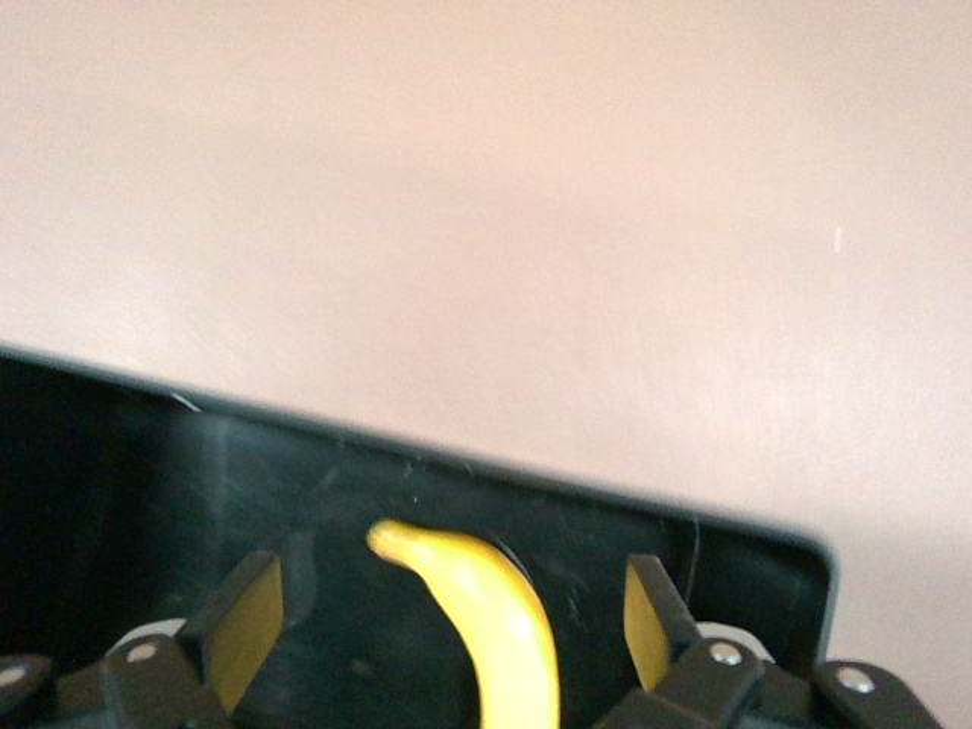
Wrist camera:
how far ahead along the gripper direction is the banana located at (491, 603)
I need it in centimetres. 8.6
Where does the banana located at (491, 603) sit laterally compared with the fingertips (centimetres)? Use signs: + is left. -1.0
